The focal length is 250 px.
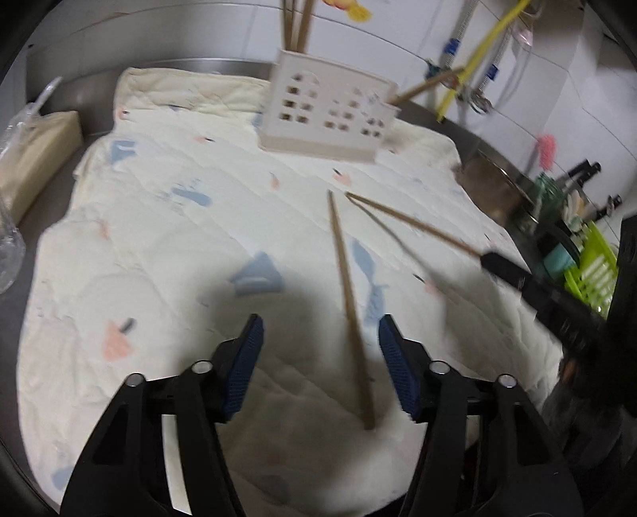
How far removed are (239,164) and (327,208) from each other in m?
0.122

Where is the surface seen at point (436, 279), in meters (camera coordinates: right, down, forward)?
(0.121, 0.023, 0.236)

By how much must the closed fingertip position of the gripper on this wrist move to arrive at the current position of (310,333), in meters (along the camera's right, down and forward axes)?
(-0.007, 0.018, 0.031)

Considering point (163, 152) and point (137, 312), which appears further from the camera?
point (163, 152)

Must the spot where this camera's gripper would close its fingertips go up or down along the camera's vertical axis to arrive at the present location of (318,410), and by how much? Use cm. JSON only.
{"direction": "down", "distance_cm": 5.8}

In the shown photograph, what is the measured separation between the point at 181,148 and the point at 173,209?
126 millimetres

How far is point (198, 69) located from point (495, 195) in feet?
1.901

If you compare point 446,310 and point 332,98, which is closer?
point 446,310

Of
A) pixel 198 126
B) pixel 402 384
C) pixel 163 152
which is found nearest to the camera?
pixel 402 384

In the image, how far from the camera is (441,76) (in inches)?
9.66

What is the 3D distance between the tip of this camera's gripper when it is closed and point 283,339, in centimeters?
3.8

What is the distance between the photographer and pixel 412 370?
2.95 inches

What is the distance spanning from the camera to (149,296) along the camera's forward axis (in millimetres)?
138

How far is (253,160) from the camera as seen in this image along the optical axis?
0.937ft

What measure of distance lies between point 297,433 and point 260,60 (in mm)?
489

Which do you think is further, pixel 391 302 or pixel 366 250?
pixel 366 250

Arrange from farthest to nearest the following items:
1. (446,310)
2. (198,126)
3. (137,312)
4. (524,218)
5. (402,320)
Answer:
(524,218)
(198,126)
(446,310)
(402,320)
(137,312)

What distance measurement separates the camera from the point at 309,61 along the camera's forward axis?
0.222m

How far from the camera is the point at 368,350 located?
164mm

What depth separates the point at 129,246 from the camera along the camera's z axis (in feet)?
0.506

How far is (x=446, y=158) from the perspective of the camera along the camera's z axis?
52.7 centimetres

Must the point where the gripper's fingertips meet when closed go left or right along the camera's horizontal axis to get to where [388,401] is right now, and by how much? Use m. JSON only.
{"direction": "right", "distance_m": 0.046}

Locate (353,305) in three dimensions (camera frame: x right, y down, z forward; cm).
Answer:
(2.5, 3.8, 18.6)

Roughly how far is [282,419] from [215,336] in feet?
0.217

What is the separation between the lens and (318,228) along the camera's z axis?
0.234m

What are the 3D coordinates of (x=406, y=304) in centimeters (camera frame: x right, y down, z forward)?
(7.5, 4.1, 20.2)

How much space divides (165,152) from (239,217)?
0.160 metres
